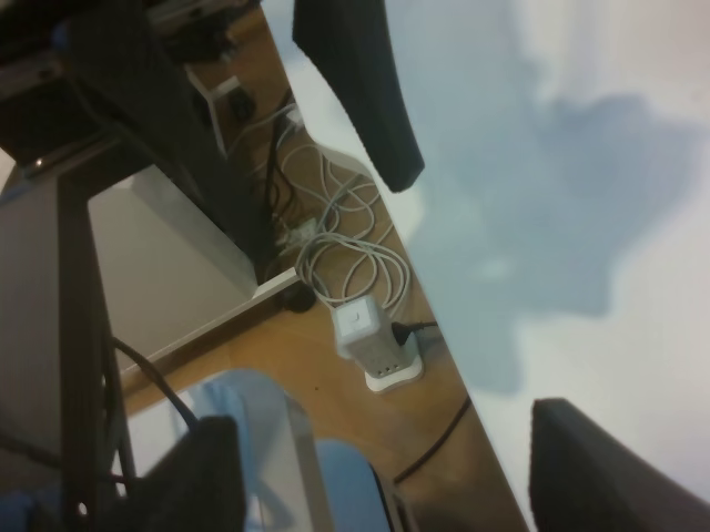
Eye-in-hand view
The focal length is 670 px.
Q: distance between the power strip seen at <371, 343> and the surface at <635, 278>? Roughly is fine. Straight line: 42 in.
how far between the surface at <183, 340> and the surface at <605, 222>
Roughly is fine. The distance is about 63 in.
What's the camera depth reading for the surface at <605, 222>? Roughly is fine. 12 in from the camera.
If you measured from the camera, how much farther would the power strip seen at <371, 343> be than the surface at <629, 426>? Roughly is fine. Just about 42 in.
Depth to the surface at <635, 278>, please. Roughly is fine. Looks like 11 in.
